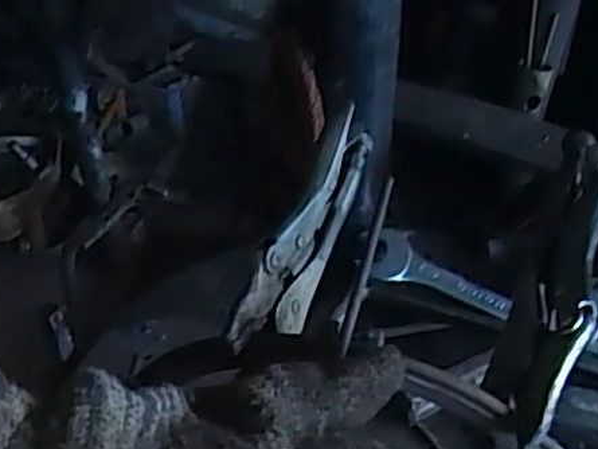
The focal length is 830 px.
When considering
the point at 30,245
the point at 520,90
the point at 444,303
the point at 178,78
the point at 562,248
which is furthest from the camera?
the point at 178,78

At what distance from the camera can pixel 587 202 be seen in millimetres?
412

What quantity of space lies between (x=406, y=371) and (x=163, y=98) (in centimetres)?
163.4

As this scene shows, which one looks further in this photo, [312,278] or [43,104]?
[43,104]

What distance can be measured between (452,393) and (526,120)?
1.008 ft

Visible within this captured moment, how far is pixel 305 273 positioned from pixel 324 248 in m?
0.018

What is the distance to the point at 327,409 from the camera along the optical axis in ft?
0.960

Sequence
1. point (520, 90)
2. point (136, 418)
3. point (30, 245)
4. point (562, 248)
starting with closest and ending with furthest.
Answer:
point (136, 418)
point (562, 248)
point (520, 90)
point (30, 245)

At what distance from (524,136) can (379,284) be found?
0.506ft

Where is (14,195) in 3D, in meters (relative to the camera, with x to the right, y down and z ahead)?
(-0.535, -0.054, 1.569)

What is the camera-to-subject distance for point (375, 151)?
0.490m

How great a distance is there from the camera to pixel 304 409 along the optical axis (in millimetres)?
288

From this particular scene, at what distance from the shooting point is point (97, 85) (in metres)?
1.859

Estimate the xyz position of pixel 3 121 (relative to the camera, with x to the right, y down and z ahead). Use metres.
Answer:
(-0.613, -0.213, 1.734)

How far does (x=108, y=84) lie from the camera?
1890 mm

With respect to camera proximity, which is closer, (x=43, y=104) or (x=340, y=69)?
(x=340, y=69)

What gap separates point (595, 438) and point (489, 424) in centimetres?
13.0

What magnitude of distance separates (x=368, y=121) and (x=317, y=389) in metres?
0.225

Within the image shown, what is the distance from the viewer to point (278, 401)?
0.284m

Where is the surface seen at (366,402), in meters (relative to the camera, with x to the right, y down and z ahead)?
(0.025, 0.066, 0.308)

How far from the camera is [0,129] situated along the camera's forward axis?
5.661ft

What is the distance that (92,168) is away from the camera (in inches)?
61.41

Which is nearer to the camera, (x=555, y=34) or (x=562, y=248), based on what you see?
(x=562, y=248)
